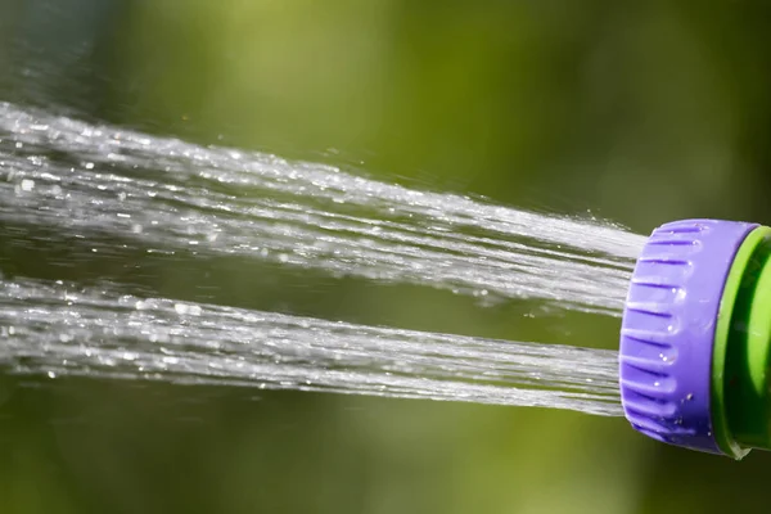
Estimate how far from the lens the spot at (663, 382) is. In centimetres, please.
Depth: 25.6 cm.
How far back from the lens is the ridged purple grip in centimetres?
It's about 25.3 cm away.
Tell me how far into the scene the spot at (753, 393) sits, measured from the camera. In centimetres, please.
Roughly 25.0 cm.
Guess how far the spot at (659, 253) is from the lens. In centimetres, please.
Approximately 26.4 cm.
